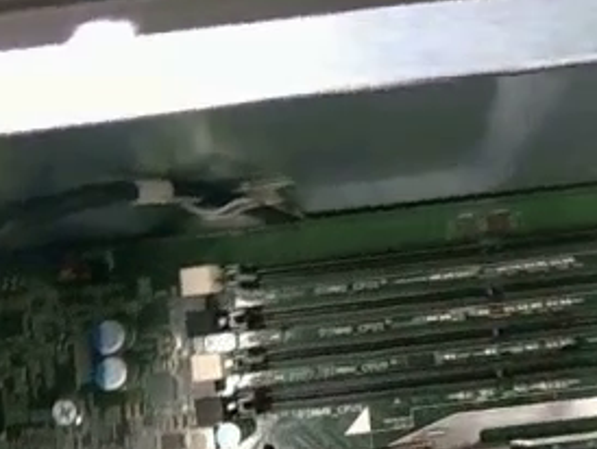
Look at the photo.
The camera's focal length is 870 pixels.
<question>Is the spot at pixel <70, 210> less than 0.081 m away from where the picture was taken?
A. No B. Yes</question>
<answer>A. No</answer>
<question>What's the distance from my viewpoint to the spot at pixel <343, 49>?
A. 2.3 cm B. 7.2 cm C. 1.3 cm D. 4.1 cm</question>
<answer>B. 7.2 cm</answer>
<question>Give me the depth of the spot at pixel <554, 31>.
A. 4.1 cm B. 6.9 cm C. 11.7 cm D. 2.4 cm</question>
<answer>B. 6.9 cm</answer>
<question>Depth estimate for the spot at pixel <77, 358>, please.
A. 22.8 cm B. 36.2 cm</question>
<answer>A. 22.8 cm</answer>
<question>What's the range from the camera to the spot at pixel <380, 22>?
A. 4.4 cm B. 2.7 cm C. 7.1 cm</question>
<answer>C. 7.1 cm</answer>
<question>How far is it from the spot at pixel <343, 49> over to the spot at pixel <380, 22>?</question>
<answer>0.4 cm</answer>
